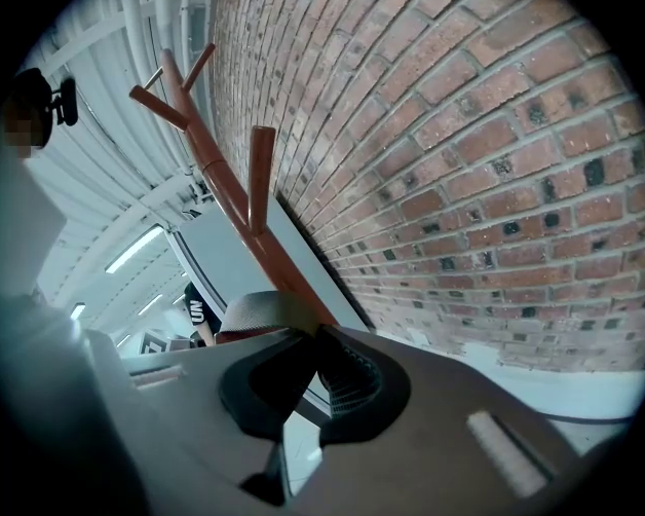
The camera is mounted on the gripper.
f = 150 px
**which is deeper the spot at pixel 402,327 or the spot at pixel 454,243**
The spot at pixel 402,327.

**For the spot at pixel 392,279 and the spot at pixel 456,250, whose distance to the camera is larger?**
The spot at pixel 392,279.

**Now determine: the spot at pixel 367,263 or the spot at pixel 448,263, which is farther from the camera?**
The spot at pixel 367,263.

